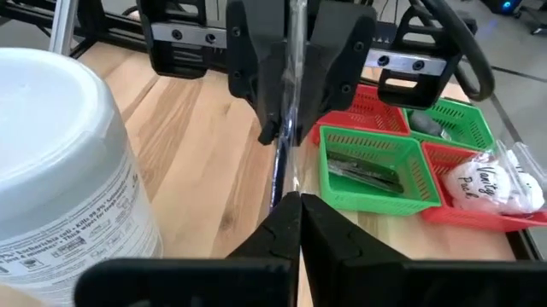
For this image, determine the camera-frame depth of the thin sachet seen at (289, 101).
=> 115 millimetres
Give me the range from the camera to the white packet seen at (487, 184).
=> 368 millimetres
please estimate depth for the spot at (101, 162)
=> 139 millimetres
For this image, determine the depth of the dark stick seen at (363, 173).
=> 406 millimetres
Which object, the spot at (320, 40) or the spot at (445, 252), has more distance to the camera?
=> the spot at (445, 252)
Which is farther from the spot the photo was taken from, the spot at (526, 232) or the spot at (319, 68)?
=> the spot at (526, 232)
